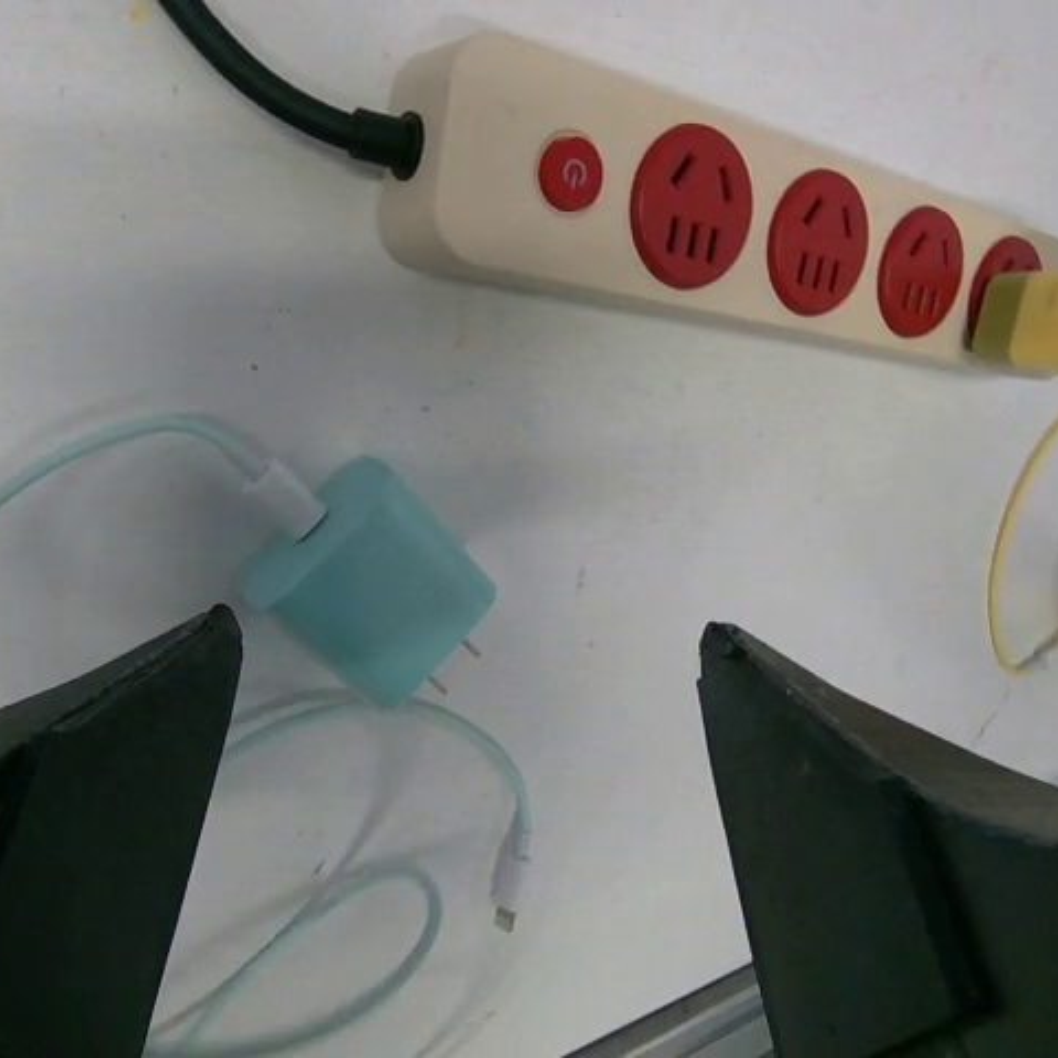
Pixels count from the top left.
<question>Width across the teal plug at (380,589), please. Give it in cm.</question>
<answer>About 4.3 cm.</answer>
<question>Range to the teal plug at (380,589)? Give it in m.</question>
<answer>About 0.190 m.</answer>
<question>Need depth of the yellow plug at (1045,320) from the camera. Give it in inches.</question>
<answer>About 9.6 in.</answer>
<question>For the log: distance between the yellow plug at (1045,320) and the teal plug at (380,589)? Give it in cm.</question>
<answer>About 20.3 cm.</answer>
